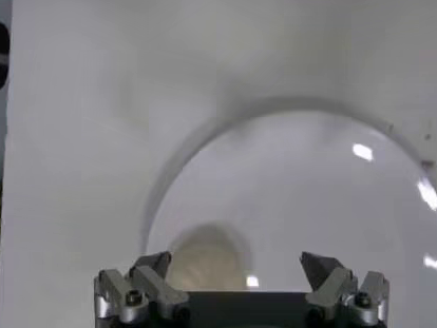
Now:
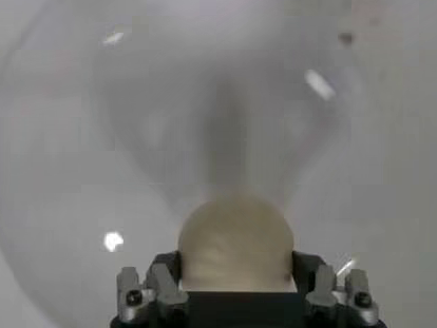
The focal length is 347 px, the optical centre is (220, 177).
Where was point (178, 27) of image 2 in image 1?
[301, 150]
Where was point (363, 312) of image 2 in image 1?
on the gripper
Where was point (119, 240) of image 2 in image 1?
hidden
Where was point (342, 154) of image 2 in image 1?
[426, 257]
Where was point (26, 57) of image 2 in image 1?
[189, 171]
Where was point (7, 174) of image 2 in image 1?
hidden
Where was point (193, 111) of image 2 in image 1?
[306, 215]
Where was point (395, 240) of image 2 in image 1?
out of view
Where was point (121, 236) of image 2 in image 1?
hidden
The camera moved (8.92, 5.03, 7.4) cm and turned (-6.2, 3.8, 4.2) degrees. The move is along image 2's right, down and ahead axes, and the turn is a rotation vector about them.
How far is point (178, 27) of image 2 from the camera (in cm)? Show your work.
Match in image 1: (301, 150)
Lens distortion: small
Corrected for the turn = (301, 150) rotated by (6.2, -3.8, -4.2) degrees = (275, 107)
Shift in x = 275 - 178 = 97 px
Pixels from centre = 275 - 220 = 55 px
Depth = (focal length × move right - pixels from centre × move ahead) / shift = (347 × 8.92 - 55 × 7.4) / 97 = (3095.24 - 407) / 97 = 2688.24 / 97 = 27.7 cm
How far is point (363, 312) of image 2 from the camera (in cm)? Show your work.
Match in image 1: it moves with the camera, so can't triangulate
Depth ≈ 14.6 cm
